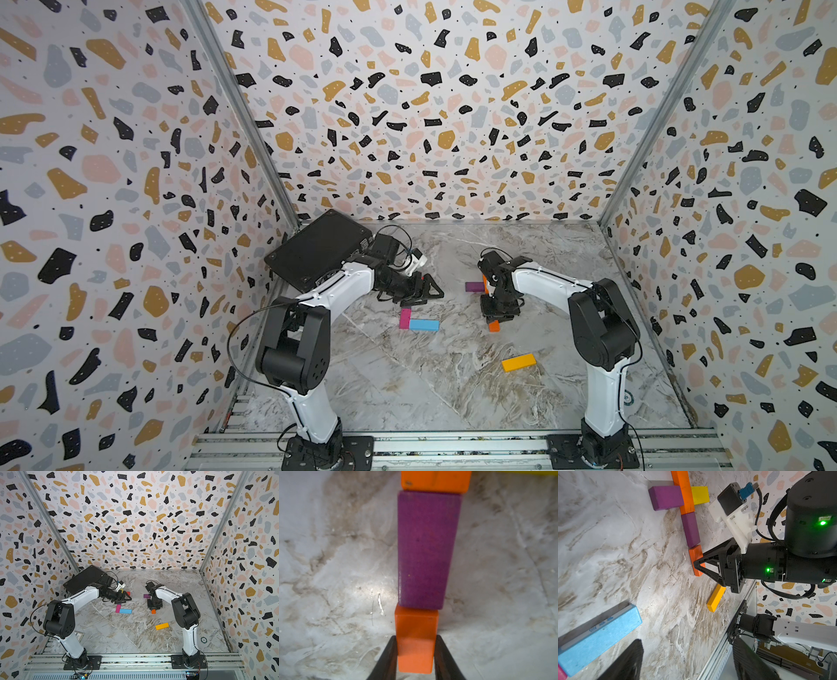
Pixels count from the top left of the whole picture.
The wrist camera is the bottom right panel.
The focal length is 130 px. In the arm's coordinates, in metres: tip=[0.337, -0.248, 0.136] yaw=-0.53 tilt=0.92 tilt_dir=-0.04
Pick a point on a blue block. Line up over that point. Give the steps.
Blue block: pixel (598, 636)
Spot straight below the gripper: (624, 608)
Offset right in the picture ≈ -0.031 m
Offset up in the picture ≈ -0.020 m
Picture right, in the arm's axes = (cos(yaw), sin(yaw)) = (cos(-0.53), sin(-0.53)) = (0.863, -0.506)
Picture up, in the arm's axes = (-sin(yaw), cos(yaw)) = (0.506, 0.863)
Move = offset right × picture right + offset up × picture up = -0.031 × (0.863, -0.506) + (-0.020) × (0.506, 0.863) = (-0.037, -0.002) m
Target = tip + move = (0.337, -0.248) + (-0.037, -0.002) = (0.300, -0.250) m
Distance to move = √((-0.037)² + (-0.002)²) = 0.037 m
Lined up already (within 0.02 m)? 0.037 ≥ 0.02, so no
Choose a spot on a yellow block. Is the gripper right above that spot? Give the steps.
Yellow block: pixel (700, 495)
Spot straight below the gripper: (624, 608)
Offset right in the picture ≈ 0.157 m
Offset up in the picture ≈ 0.189 m
Picture right, in the arm's axes = (cos(yaw), sin(yaw)) = (cos(-0.53), sin(-0.53)) = (0.863, -0.506)
Picture up, in the arm's axes = (-sin(yaw), cos(yaw)) = (0.506, 0.863)
Move = offset right × picture right + offset up × picture up = 0.157 × (0.863, -0.506) + 0.189 × (0.506, 0.863) = (0.231, 0.084) m
Target = tip + move = (0.337, -0.248) + (0.231, 0.084) = (0.568, -0.164) m
Distance to move = √(0.231² + 0.084²) = 0.246 m
Lined up (within 0.02 m)? 0.246 ≥ 0.02, so no
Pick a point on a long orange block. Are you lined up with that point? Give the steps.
Long orange block: pixel (681, 484)
Spot straight below the gripper: (624, 608)
Offset right in the picture ≈ 0.101 m
Offset up in the picture ≈ 0.187 m
Picture right, in the arm's axes = (cos(yaw), sin(yaw)) = (cos(-0.53), sin(-0.53)) = (0.863, -0.506)
Picture up, in the arm's axes = (-sin(yaw), cos(yaw)) = (0.506, 0.863)
Move = offset right × picture right + offset up × picture up = 0.101 × (0.863, -0.506) + 0.187 × (0.506, 0.863) = (0.182, 0.110) m
Target = tip + move = (0.337, -0.248) + (0.182, 0.110) = (0.519, -0.138) m
Distance to move = √(0.182² + 0.110²) = 0.213 m
Lined up (within 0.02 m)? 0.213 ≥ 0.02, so no
